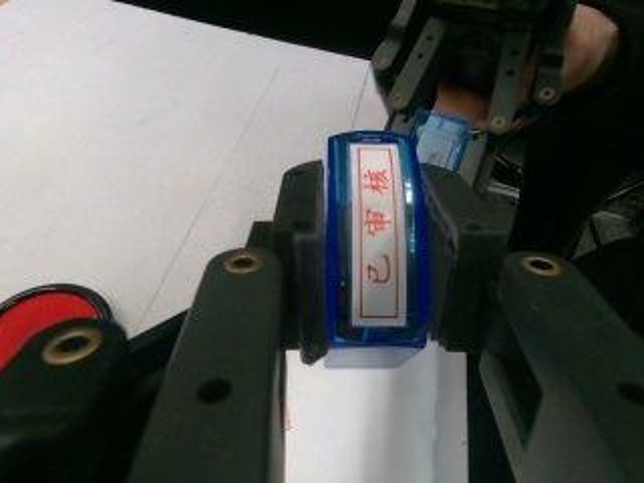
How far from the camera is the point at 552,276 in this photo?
0.240 feet

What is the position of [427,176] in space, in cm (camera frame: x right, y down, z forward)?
(2.6, -1.6, 10.7)

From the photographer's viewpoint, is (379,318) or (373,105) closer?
(379,318)

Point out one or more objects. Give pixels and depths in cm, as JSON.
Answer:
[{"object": "blue stamp", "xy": [377, 252], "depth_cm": 9.5}, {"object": "cap", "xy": [441, 135], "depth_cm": 16.4}]

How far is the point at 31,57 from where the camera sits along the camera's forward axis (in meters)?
0.425

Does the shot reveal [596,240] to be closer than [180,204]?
No

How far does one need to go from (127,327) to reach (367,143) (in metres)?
0.207

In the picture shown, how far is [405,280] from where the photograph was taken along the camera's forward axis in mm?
95

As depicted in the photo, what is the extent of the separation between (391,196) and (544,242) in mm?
416

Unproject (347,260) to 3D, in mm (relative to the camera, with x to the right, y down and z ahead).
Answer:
(6, 4, 96)

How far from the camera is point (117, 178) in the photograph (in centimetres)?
33.3

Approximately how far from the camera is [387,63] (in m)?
0.186

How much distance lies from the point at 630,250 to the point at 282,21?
0.483 m

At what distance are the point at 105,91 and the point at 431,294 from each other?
409 mm

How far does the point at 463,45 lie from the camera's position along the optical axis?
19.3 centimetres

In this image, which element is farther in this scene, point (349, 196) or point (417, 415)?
point (417, 415)

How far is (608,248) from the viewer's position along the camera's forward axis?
34.6 cm

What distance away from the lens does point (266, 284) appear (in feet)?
0.240
